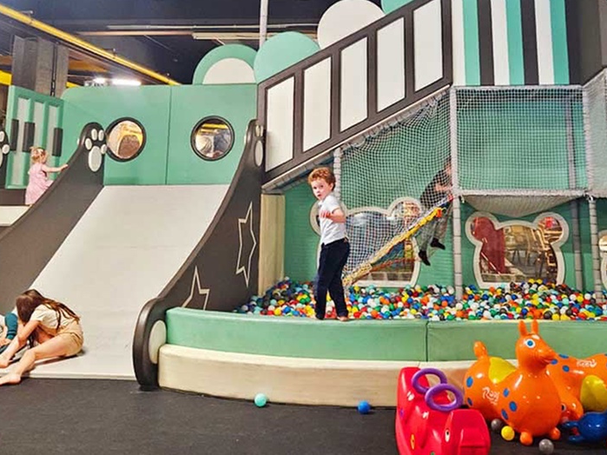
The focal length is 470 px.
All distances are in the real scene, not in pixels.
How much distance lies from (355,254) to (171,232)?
205 centimetres

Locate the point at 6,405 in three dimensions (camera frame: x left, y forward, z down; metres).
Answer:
(1.72, 2.85, 1.04)

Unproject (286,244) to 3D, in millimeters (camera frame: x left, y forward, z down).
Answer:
(223, 6275, 222)

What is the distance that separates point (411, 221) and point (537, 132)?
1911 millimetres

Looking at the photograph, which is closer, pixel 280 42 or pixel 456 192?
pixel 456 192

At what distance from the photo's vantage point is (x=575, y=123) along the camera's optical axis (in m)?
5.47

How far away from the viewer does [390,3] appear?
19.4 feet

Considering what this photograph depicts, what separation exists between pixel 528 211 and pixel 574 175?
2.16 feet

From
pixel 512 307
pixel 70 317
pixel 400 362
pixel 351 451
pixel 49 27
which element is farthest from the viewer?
pixel 49 27

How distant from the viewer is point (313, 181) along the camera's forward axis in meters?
3.15

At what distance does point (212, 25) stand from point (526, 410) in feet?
28.1

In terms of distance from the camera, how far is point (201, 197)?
5713mm

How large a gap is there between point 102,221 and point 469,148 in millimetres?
4346

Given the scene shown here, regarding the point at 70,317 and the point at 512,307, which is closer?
the point at 70,317

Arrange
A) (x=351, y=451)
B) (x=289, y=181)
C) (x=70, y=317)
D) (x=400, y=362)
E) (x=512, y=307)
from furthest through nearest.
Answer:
(x=289, y=181) → (x=512, y=307) → (x=70, y=317) → (x=400, y=362) → (x=351, y=451)

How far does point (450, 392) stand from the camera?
6.62 feet

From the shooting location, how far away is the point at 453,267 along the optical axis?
5.84 m

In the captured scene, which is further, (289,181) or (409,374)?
(289,181)

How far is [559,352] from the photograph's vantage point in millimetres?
2922

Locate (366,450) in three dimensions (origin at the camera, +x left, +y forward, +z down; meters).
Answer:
(-0.30, 2.25, 1.06)

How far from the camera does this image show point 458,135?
216 inches

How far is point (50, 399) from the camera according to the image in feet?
9.68

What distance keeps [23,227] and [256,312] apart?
2.34m
